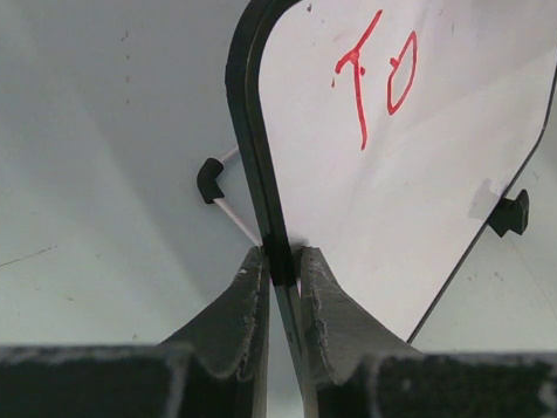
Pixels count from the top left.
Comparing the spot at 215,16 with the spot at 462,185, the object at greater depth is the spot at 215,16.
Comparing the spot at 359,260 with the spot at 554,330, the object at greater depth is the spot at 554,330.
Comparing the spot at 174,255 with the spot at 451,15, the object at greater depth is the spot at 174,255.
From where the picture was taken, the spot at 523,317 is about 33.8 cm away.
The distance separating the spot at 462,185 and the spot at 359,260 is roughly 10.5 cm.
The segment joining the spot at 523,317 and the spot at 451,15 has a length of 23.8 cm.
